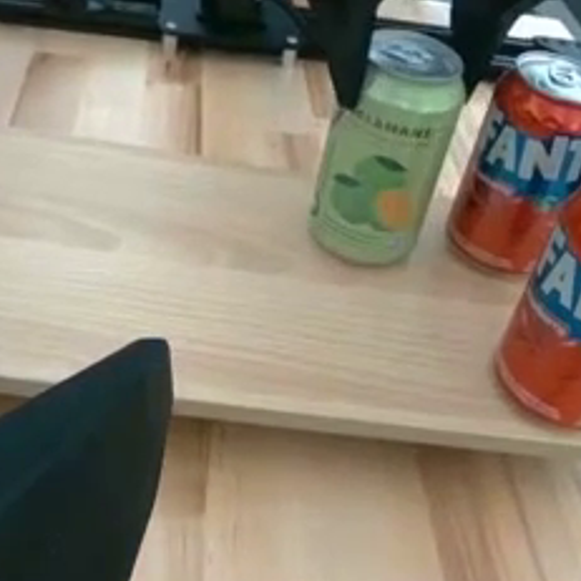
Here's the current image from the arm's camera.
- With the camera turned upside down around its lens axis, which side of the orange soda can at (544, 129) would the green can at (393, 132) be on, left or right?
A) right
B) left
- A) right
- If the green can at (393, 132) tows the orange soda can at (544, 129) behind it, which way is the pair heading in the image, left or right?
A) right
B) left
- B) left
